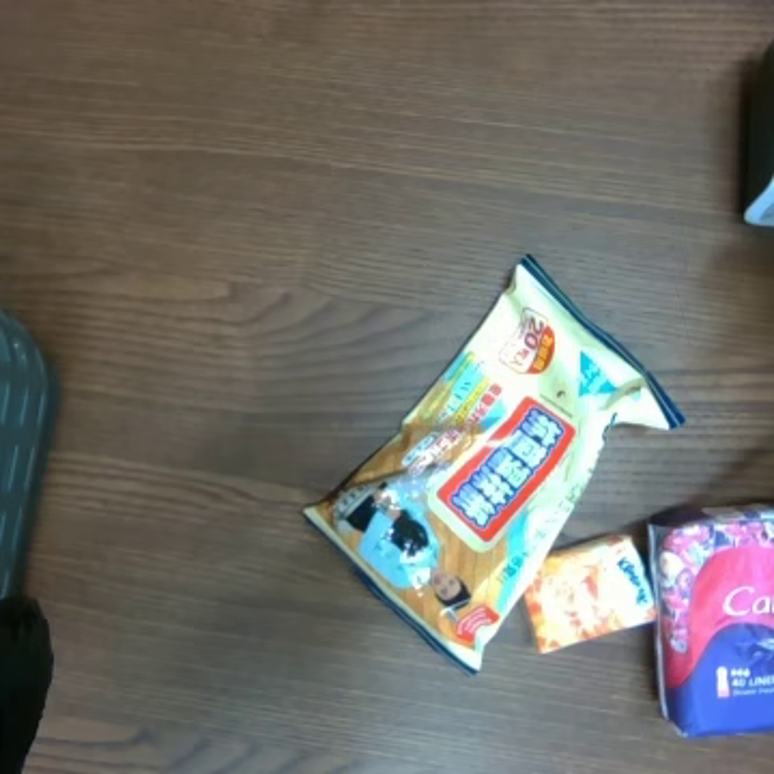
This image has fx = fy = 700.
Question: left or right of the gripper, the yellow bag at [446, 517]? Return JSON.
Answer: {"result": "right"}

Question: Advance the TCP 6 inches along its approach direction: would it remain short of the yellow bag at [446, 517]? Return JSON.
Answer: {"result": true}

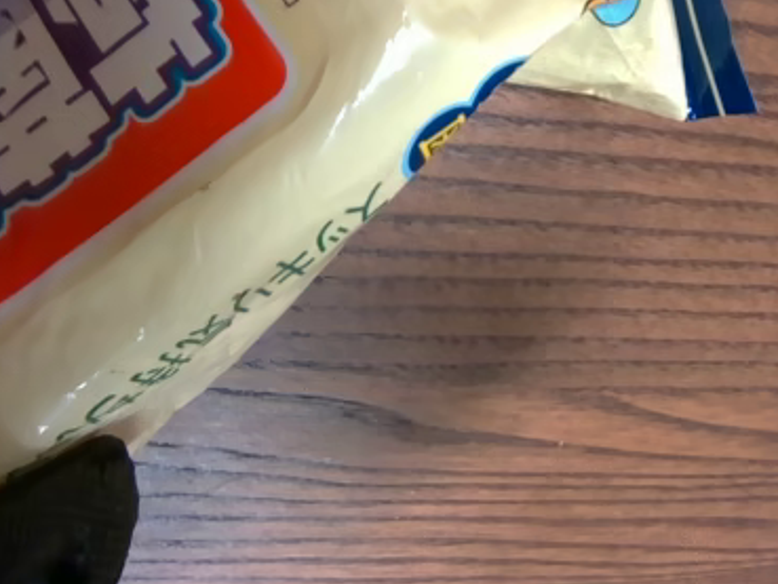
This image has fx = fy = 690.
Question: left or right of the gripper, the packet at [157, 49]? Return JSON.
Answer: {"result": "left"}

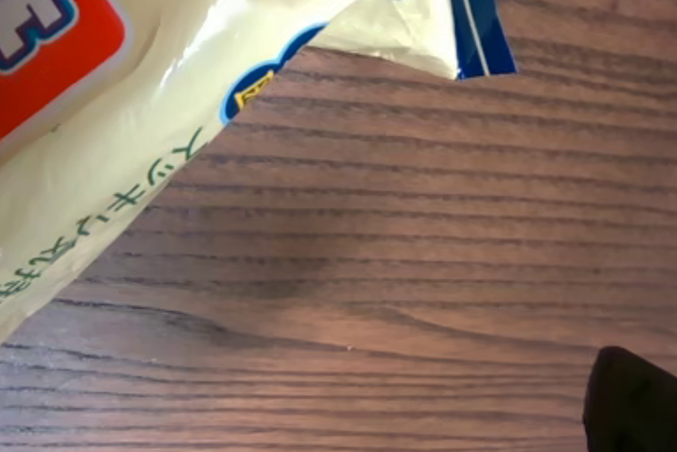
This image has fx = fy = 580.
Question: left or right of the gripper, the packet at [4, 23]? Return JSON.
Answer: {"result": "left"}

